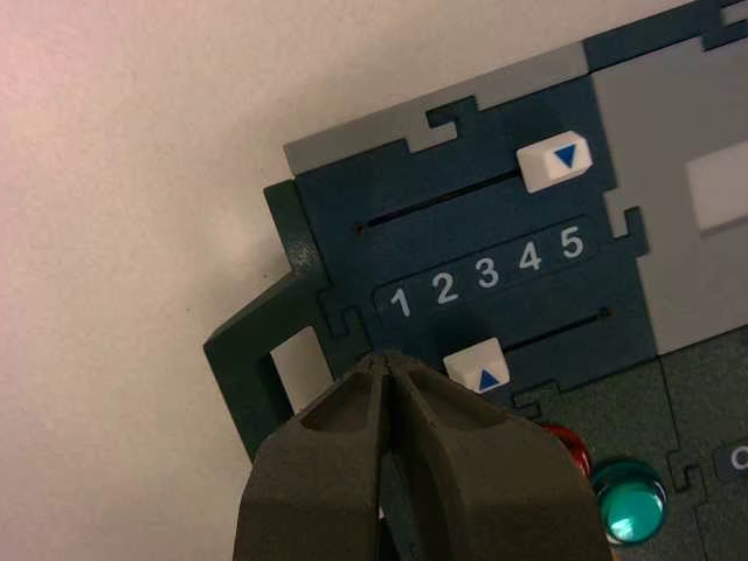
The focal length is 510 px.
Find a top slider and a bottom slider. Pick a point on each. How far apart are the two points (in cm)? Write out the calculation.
Top slider: at (553, 159), depth ≈ 14.5 cm
Bottom slider: at (477, 368), depth ≈ 15.5 cm
Difference across the image ≈ 6.5 cm
Depth difference = 15.5 − 14.5 = 1.0 cm
Straight-line distance = √(difference across the image² + depth difference²) = √(6.5² + 1.0²) = 6.6 cm
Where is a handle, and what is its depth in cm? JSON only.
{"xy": [261, 352], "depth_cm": 16.6}
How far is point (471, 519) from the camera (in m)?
0.067
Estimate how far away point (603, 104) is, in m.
0.158
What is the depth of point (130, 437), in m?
0.261
